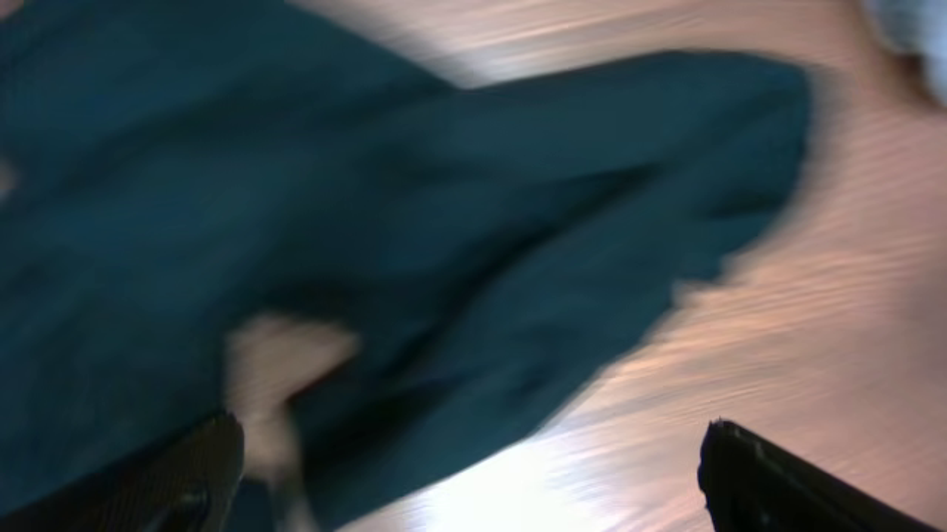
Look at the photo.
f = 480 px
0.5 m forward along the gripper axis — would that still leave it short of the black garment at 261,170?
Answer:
No
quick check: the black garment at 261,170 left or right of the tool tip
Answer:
Left, judging by the image.
